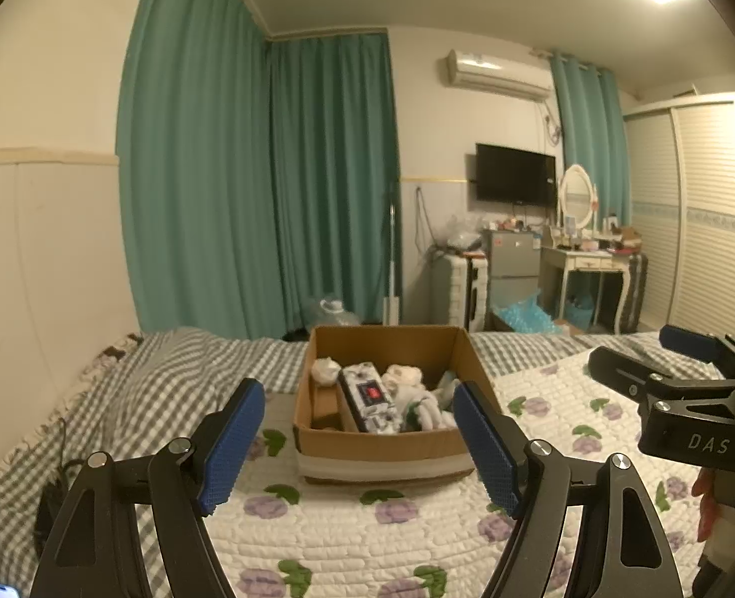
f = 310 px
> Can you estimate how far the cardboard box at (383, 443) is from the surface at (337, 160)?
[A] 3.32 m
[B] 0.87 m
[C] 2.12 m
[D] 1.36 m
[C] 2.12 m
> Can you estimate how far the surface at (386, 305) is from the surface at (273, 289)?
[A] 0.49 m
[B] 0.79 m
[B] 0.79 m
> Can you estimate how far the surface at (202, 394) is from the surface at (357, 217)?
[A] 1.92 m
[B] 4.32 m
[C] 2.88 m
[A] 1.92 m
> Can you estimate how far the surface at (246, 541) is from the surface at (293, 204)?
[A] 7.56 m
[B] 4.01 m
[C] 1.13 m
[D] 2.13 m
[D] 2.13 m
